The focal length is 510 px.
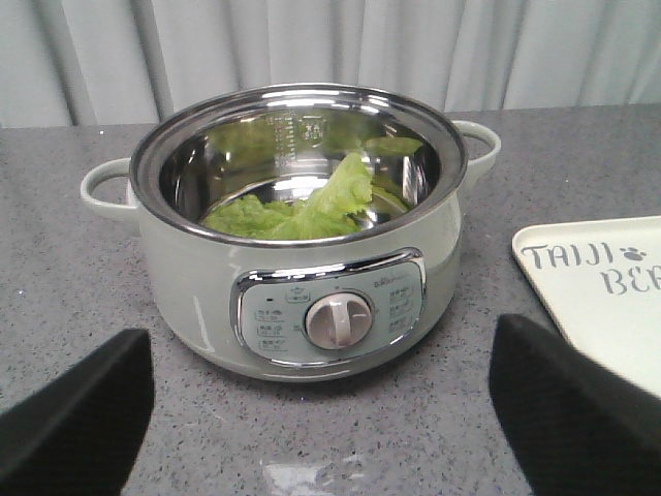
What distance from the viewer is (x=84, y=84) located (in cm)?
72.0

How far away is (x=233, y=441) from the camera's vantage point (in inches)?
13.01

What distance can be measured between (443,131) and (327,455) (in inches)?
9.50

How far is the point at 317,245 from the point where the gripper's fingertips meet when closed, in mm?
159

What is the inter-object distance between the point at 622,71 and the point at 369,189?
1.702 ft

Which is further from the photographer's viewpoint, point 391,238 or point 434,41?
point 434,41

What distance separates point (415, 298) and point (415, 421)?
0.287 feet

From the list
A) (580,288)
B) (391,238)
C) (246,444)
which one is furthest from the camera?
(580,288)

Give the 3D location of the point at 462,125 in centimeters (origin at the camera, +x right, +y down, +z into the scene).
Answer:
(11.6, -8.0, 41.1)

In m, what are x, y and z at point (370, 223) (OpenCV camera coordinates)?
(0.043, -0.002, 0.418)

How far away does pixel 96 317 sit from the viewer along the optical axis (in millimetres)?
425

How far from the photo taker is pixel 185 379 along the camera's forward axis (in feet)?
1.22

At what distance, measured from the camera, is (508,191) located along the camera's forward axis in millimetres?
562

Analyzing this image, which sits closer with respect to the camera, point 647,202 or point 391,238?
point 391,238

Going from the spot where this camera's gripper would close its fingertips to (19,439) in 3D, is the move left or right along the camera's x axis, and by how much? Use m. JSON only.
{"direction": "left", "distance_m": 0.042}

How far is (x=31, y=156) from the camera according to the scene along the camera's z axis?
667 mm

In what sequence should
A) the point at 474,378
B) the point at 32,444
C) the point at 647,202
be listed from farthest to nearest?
the point at 647,202 → the point at 474,378 → the point at 32,444

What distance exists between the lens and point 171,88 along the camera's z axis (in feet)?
2.32

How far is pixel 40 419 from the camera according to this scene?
0.254ft

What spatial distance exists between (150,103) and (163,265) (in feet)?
1.54

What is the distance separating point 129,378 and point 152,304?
13.60 inches

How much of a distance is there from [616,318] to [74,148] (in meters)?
0.65

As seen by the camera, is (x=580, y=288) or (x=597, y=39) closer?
(x=580, y=288)

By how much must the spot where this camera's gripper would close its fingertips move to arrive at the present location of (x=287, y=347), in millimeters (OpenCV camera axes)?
(-18, 43, 185)

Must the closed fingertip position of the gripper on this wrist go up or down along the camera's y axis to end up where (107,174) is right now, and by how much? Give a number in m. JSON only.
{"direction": "up", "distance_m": 0.068}

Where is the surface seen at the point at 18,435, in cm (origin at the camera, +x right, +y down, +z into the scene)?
(-4.2, 3.0, 7.3)

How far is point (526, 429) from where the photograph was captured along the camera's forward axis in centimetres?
10.4
